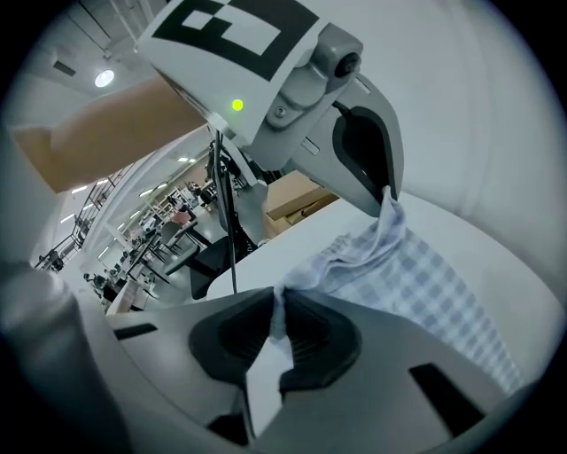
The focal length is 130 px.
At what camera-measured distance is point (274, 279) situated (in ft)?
0.904

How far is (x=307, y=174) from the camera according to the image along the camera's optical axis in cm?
10.3

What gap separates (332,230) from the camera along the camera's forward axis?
305 mm

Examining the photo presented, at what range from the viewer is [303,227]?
0.365 meters

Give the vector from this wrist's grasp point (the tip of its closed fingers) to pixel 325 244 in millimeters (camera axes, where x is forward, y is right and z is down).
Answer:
(179, 105, -7)

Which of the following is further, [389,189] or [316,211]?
[316,211]

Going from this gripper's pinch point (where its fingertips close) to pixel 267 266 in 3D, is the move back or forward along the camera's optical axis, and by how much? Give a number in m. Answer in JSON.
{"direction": "forward", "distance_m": 0.208}

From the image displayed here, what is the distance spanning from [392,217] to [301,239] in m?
0.240

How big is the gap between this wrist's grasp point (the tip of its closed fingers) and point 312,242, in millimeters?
217

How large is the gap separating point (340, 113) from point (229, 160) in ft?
11.887

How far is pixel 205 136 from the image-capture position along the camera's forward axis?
318.7cm

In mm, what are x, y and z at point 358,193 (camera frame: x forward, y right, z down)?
(109, 69, -27)

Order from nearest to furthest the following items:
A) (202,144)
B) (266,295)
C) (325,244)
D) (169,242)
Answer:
(266,295)
(325,244)
(169,242)
(202,144)

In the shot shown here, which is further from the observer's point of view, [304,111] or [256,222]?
[256,222]

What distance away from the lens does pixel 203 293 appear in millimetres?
752

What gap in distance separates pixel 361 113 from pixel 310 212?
1.135 feet

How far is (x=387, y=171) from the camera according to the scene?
107 millimetres

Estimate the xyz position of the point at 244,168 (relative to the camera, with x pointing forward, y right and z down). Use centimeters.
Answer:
(320.6, -94.9, -142.1)

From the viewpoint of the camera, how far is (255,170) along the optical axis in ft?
10.559

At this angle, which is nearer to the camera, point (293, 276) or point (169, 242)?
point (293, 276)

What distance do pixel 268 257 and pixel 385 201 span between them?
284mm

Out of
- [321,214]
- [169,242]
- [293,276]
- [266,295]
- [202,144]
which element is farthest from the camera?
[202,144]

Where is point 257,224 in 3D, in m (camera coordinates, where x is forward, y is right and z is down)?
(2.017, -0.365, 0.017)

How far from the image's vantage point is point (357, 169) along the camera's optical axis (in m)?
0.103

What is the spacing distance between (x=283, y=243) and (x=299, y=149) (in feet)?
0.920

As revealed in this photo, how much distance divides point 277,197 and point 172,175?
15.986 feet

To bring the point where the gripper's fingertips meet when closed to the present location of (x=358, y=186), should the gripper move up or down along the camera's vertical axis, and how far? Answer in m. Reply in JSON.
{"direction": "up", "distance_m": 0.086}
